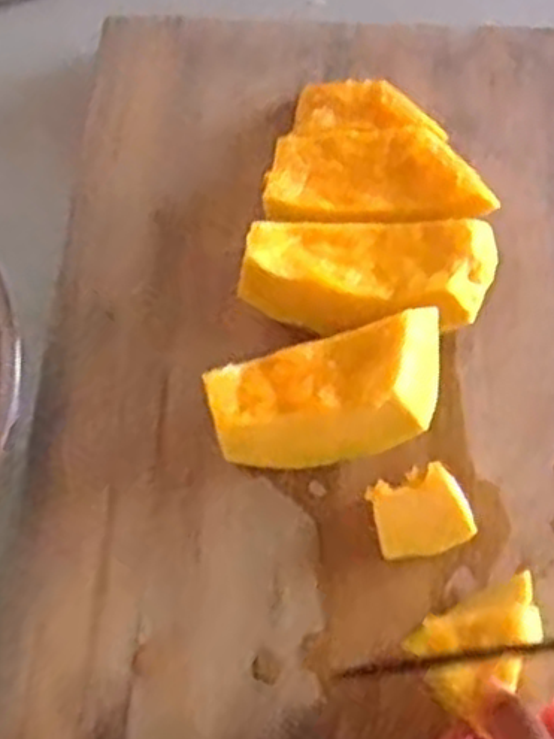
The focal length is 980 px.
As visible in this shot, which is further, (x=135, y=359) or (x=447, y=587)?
(x=135, y=359)

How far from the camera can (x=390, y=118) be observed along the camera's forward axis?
515mm

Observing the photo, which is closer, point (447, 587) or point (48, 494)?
point (447, 587)

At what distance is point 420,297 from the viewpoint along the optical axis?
48.2 centimetres

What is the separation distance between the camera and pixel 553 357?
49.5cm

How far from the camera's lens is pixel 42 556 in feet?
1.66

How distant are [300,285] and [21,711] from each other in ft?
0.74

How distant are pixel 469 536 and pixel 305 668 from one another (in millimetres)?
94

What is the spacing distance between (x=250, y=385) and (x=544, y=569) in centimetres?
16.3

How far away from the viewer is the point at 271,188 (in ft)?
1.68

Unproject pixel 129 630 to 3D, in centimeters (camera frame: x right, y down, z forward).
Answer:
(-6.6, 11.8, 48.3)

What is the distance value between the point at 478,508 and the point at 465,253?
0.13 metres

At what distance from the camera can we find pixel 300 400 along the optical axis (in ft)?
1.49

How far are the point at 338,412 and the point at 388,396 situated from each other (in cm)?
2.4

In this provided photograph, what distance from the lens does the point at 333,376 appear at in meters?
0.46

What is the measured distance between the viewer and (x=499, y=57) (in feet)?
1.80

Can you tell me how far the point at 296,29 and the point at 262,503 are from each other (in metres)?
0.27

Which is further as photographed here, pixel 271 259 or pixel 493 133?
pixel 493 133

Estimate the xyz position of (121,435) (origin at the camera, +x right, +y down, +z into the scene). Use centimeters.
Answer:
(-7.6, 3.1, 51.4)

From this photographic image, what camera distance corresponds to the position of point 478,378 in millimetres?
495

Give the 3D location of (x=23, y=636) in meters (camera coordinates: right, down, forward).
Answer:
(-0.115, 0.121, 0.493)
